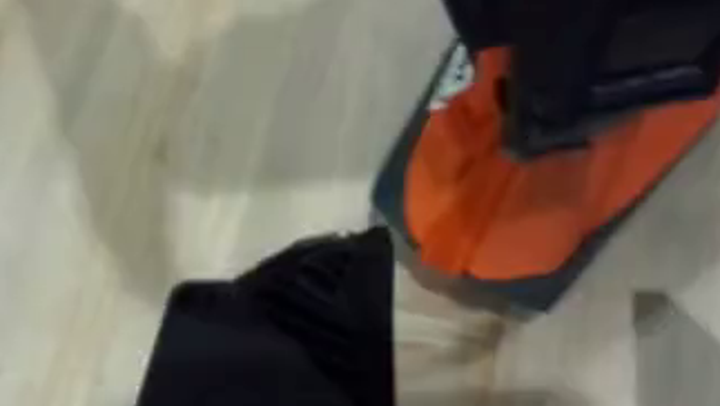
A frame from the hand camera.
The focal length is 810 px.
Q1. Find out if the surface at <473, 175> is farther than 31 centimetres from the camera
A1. no

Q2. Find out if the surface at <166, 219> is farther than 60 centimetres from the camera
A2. no

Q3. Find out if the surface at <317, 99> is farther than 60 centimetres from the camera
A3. no

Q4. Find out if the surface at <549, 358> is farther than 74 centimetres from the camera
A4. no

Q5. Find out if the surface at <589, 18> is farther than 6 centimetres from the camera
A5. yes

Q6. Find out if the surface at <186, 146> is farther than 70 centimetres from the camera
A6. no

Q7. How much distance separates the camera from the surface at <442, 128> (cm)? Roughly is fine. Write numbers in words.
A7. twenty-three centimetres

